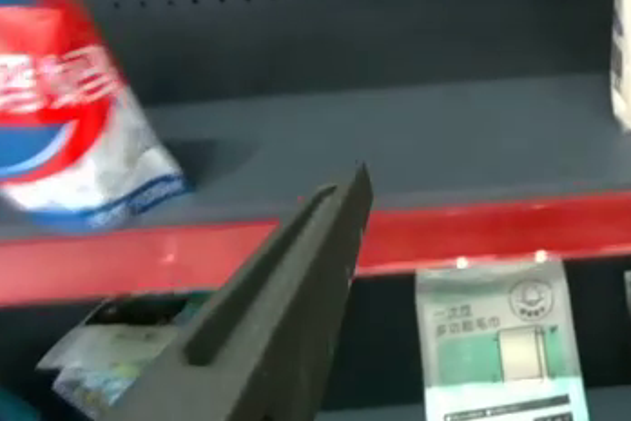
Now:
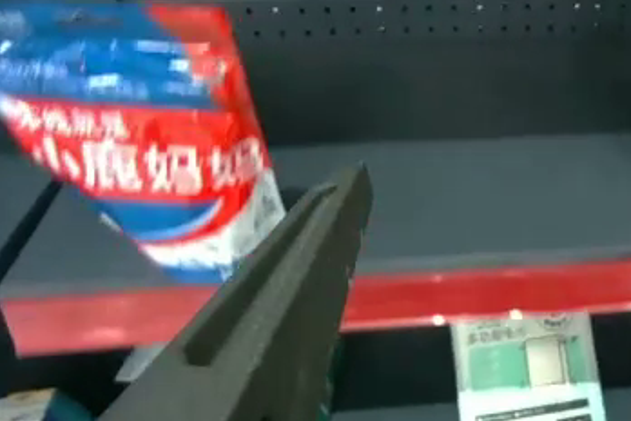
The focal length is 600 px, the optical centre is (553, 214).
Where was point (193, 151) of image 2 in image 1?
[23, 62]
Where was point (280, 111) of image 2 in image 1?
[205, 71]
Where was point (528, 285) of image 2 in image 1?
[442, 231]
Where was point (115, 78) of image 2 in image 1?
out of view
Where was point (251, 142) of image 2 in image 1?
[95, 52]
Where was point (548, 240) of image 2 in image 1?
[467, 180]
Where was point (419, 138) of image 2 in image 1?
[346, 90]
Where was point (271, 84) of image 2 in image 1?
[202, 48]
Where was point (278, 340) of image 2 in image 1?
on the gripper
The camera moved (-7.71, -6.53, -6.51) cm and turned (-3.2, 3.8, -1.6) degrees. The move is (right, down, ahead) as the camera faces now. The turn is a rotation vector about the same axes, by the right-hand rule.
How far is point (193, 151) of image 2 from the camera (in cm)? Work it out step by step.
Same point in image 1: (23, 62)
Lens distortion: small
Corrected for the turn = (23, 62) rotated by (3.2, -3.8, 1.6) degrees = (-57, -2)
Shift in x = -57 - 193 = -250 px
Pixels from centre = -57 - 553 = -610 px
Depth = (focal length * move right - pixels from centre * move ahead) / shift = (600 * (-7.71) - (-610) * (-6.51)) / (-250) = (-4626 - 3971.1) / (-250) = -8597.1 / (-250) = 34.4 cm
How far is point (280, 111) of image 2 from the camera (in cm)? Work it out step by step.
Same point in image 1: (205, 71)
Lens distortion: small
Corrected for the turn = (205, 71) rotated by (3.2, -3.8, 1.6) degrees = (148, 17)
Shift in x = 148 - 280 = -132 px
Pixels from centre = 148 - 553 = -405 px
Depth = (focal length * move right - pixels from centre * move ahead) / shift = (600 * (-7.71) - (-405) * (-6.51)) / (-132) = (-4626 - 2636.55) / (-132) = -7262.55 / (-132) = 55.0 cm
